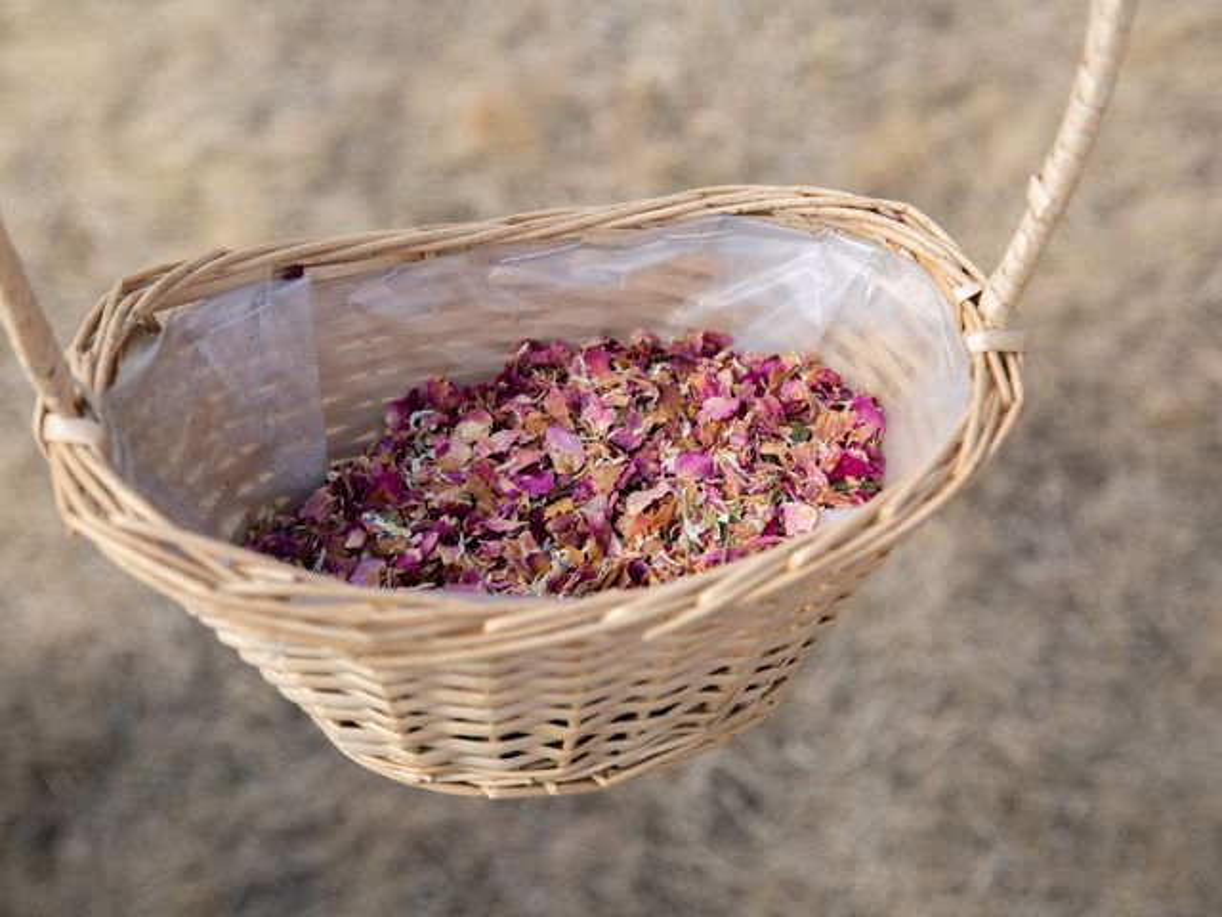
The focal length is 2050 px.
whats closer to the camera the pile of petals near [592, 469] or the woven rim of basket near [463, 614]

The woven rim of basket

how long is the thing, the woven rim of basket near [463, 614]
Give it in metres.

Approximately 0.213 metres

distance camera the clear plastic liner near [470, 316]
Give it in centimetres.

Approximately 56.3 centimetres

